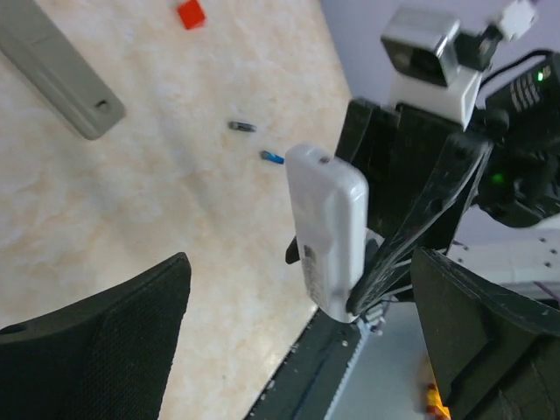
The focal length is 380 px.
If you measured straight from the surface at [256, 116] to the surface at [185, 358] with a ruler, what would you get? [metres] 0.319 metres
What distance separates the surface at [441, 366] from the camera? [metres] 0.116 metres
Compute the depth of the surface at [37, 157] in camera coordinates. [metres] 0.300 metres
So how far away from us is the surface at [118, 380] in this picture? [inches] 3.6 inches
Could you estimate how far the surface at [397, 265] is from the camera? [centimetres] 23.0 centimetres
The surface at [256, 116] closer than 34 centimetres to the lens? no
